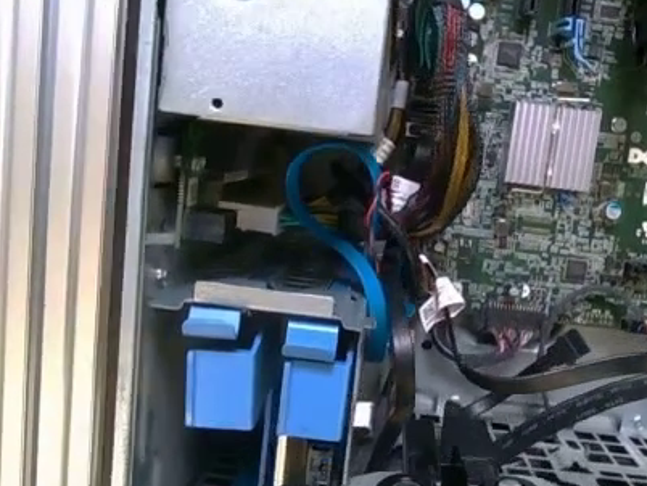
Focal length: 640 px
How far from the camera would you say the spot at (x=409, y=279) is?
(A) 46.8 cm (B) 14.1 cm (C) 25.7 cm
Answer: C
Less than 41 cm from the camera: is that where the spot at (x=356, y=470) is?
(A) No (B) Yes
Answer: B
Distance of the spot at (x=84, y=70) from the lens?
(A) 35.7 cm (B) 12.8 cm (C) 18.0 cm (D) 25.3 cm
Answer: A
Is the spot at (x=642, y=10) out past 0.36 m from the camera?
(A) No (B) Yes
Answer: A
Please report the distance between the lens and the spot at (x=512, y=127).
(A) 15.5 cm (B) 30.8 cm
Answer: B
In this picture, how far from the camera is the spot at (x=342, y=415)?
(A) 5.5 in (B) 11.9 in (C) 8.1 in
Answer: C
